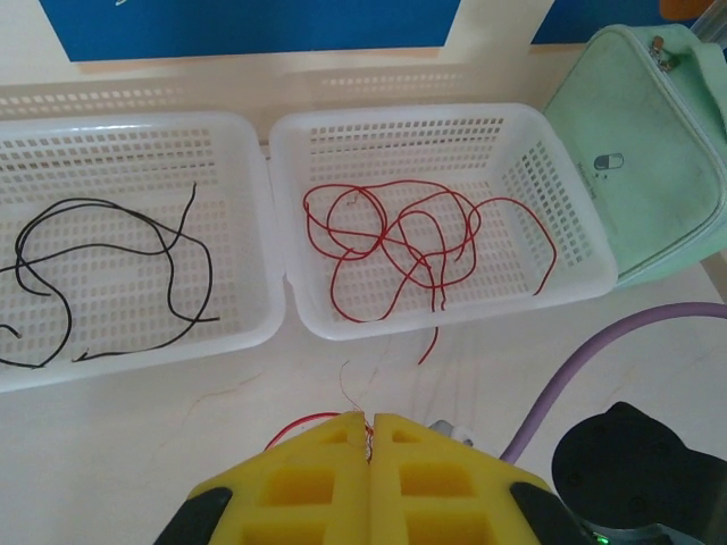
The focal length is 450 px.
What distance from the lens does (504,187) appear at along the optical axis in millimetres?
614

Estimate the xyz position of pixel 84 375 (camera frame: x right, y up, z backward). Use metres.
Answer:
(-0.222, -0.082, -0.352)

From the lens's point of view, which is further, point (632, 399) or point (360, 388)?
point (632, 399)

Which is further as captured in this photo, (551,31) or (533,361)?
(551,31)

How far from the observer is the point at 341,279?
528 mm

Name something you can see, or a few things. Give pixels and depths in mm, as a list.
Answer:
- baskets [392, 120]: 528 mm

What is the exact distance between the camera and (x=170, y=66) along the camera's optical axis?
0.484 meters

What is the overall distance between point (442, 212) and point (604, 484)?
0.434m

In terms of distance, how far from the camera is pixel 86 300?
1.544 feet

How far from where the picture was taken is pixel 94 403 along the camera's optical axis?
0.436m

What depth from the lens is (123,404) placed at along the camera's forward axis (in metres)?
0.440

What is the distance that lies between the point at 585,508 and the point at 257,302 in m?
0.328

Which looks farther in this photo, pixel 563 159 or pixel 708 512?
pixel 563 159

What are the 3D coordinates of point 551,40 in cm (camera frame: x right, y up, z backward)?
(24.7, 30.6, -58.5)

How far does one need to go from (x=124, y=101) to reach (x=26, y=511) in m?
0.424

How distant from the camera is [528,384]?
0.518m

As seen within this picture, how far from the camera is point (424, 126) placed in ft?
1.793

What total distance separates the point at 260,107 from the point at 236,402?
1.187ft
